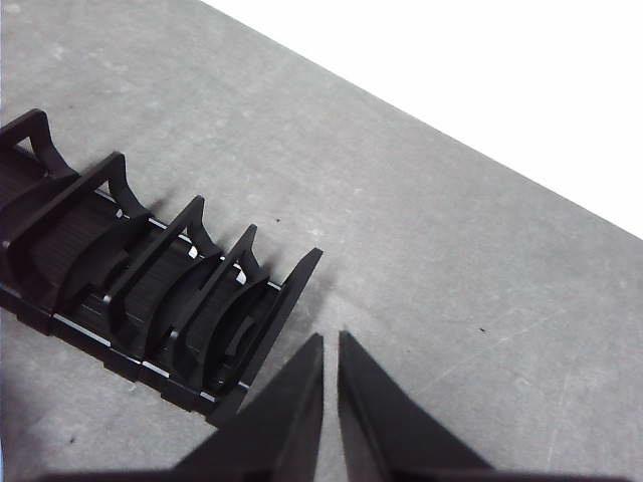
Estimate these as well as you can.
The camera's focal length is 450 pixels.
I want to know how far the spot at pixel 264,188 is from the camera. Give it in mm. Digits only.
456
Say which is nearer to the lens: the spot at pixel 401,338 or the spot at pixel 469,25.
spot at pixel 401,338
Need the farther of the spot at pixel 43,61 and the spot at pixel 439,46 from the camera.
spot at pixel 439,46
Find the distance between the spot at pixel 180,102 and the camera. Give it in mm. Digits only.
489
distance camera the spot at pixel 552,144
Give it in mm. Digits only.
592
